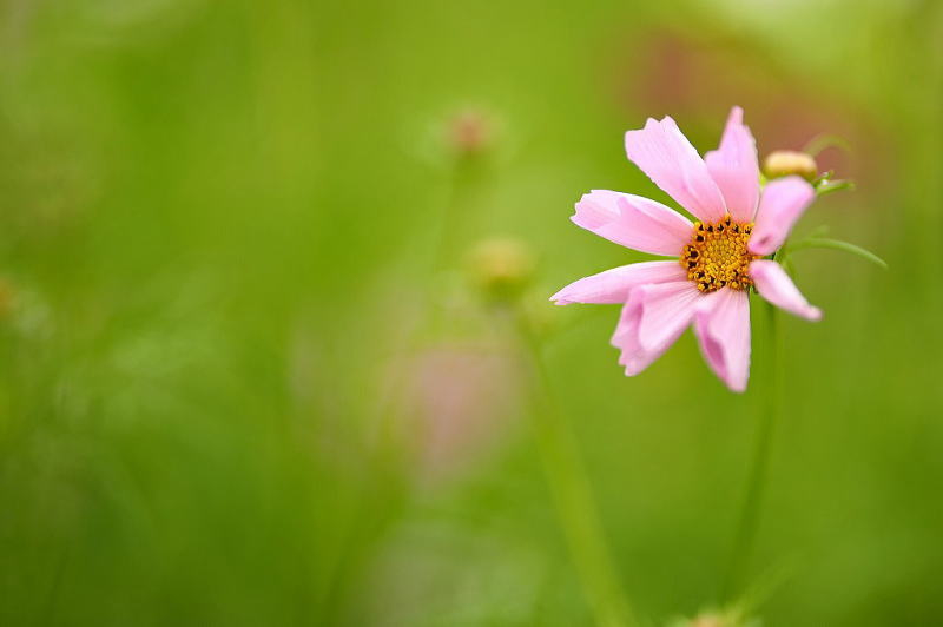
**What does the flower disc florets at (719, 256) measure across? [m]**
0.016 m.

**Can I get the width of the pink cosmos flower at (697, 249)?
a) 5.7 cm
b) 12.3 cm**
a

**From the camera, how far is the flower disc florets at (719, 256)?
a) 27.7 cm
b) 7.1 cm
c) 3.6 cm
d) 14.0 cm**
a

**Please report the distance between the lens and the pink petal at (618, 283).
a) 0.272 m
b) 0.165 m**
a

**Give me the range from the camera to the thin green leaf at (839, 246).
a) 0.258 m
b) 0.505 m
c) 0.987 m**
a

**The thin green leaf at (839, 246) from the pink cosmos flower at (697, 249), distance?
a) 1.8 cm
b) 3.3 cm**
b

